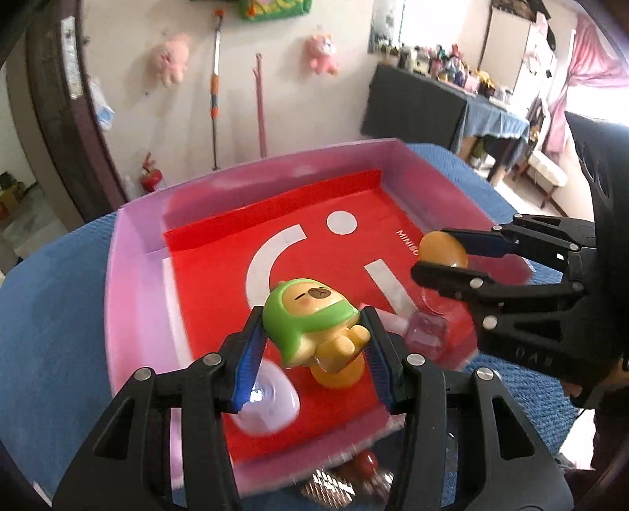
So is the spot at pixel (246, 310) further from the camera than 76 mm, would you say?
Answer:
Yes.
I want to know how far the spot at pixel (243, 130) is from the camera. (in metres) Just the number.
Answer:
1.089
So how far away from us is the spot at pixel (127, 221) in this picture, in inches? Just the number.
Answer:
6.5
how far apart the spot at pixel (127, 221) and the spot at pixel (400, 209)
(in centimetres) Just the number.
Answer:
28.5
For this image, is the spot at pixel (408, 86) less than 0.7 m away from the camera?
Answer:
No.
